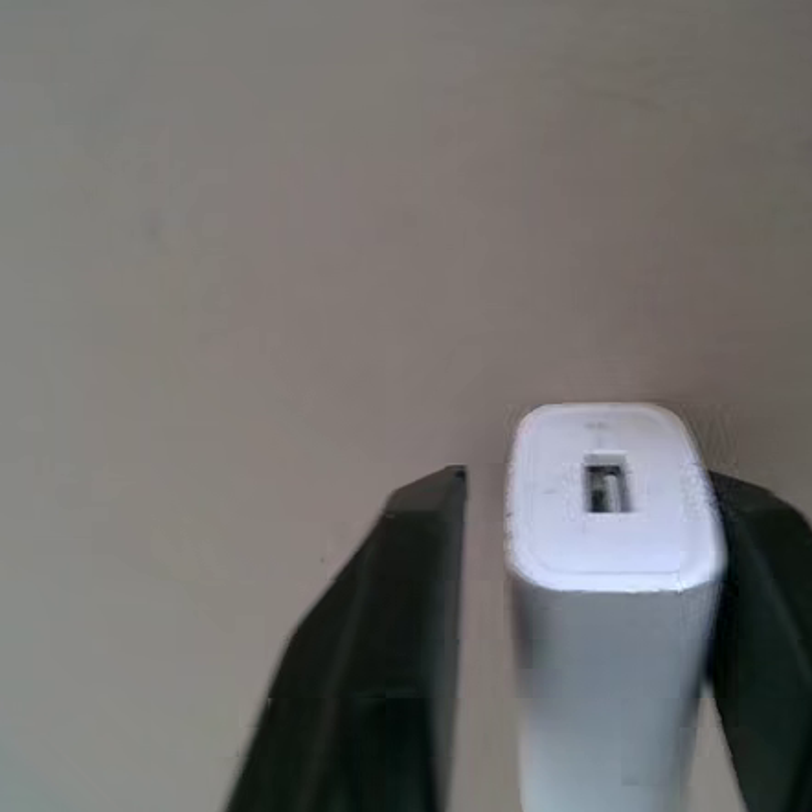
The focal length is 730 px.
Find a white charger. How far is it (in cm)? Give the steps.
Position in the image: (616, 539)
Edge pixels: (515, 625), (711, 625)
Size in the image = 711 - 515 = 196 px
Real size ~ 2.2 cm
Depth = focal length * real size / size in the image = 730 * 2.2 / 196 = 8.2 cm
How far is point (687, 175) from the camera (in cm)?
9.2
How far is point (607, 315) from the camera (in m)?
0.10
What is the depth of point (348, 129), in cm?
9.5
